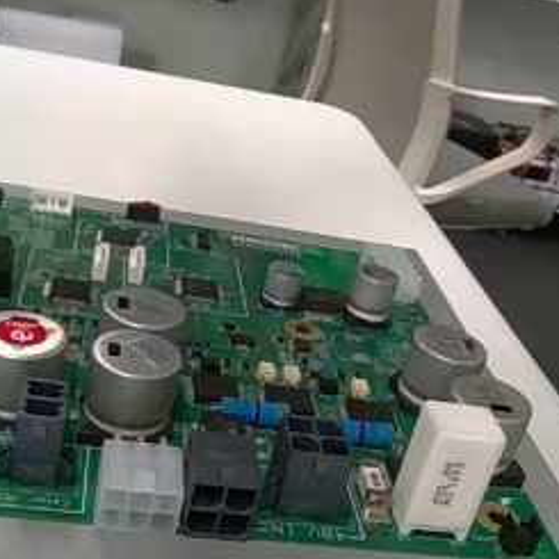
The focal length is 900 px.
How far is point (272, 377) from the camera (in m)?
0.211
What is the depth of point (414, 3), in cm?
169.6
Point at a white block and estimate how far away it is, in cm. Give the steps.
Position in the image: (448, 466)
Edges: (427, 530), (470, 407)
Span in pixels = sqrt((470 - 427)^2 + (530 - 407)^2) = 130 px
Physical span: about 2.5 cm
Depth = focal length * physical span / span in pixels = 900 * 2.5 / 130 = 17.3 cm
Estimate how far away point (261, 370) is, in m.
0.211
